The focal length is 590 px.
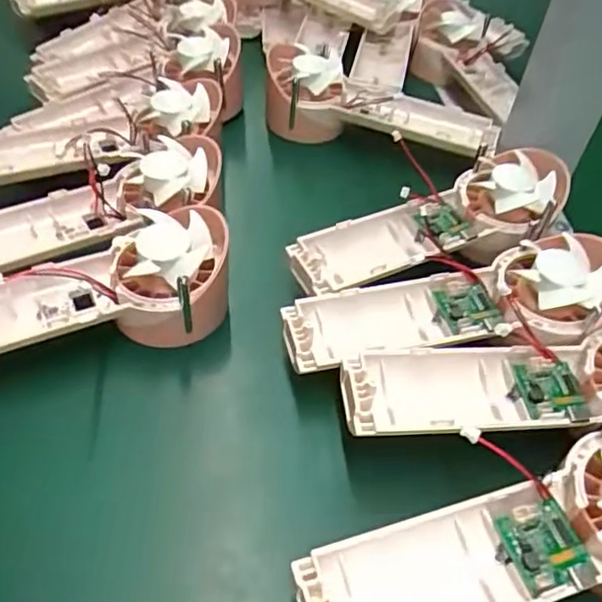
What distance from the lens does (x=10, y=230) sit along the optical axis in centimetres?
33.1

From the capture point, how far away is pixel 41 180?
36.7 centimetres

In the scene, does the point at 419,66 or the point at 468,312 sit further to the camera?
the point at 419,66

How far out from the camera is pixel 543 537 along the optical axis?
0.23 meters

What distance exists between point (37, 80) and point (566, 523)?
42.0cm

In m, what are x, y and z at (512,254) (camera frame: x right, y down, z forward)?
(0.118, -0.026, 0.333)

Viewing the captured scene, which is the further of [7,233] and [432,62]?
[432,62]

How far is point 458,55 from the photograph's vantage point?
20.24 inches

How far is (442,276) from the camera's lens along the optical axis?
0.32 metres

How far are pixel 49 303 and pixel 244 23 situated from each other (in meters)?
0.40

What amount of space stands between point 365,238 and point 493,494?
0.542 feet

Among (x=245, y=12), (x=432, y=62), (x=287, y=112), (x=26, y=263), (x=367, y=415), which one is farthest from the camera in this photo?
(x=245, y=12)

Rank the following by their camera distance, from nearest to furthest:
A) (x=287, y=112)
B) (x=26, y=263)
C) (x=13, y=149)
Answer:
(x=26, y=263), (x=13, y=149), (x=287, y=112)

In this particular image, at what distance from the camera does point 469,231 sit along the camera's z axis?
35.0 cm

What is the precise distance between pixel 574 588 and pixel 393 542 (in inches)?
2.61

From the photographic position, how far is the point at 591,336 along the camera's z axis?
0.972ft

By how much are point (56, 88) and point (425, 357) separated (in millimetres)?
326

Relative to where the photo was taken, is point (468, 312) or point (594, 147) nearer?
point (468, 312)

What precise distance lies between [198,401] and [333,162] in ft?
0.74

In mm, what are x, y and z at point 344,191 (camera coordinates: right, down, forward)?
(33, -84, 454)

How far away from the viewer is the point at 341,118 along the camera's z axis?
43.9cm

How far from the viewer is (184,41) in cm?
43.3

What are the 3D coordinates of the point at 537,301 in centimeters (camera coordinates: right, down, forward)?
(12.4, 0.0, 31.2)
